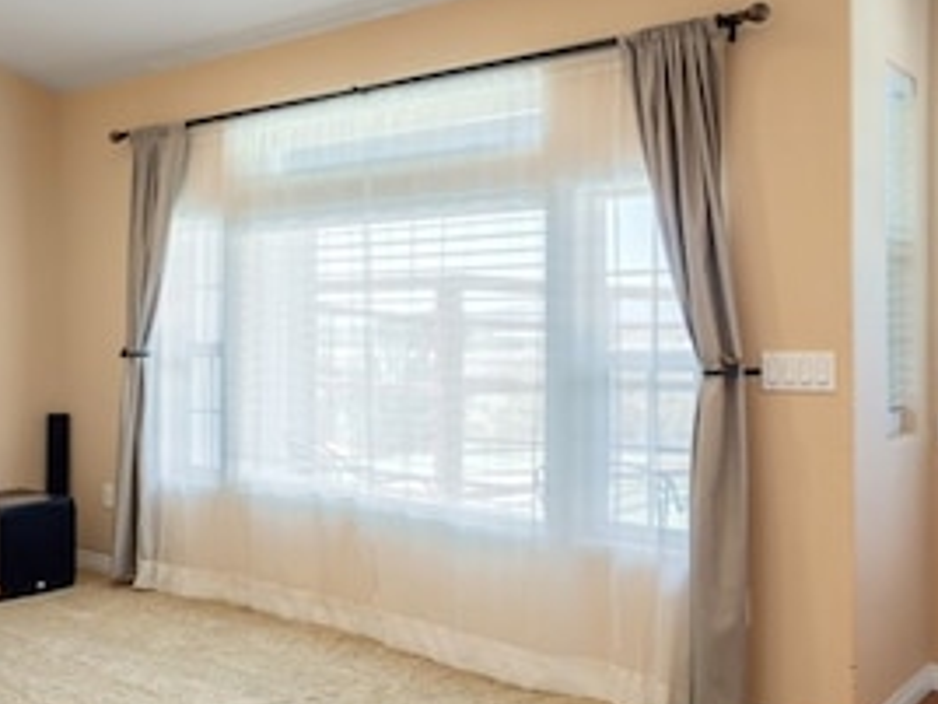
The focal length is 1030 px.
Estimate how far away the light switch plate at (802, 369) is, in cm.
316.8
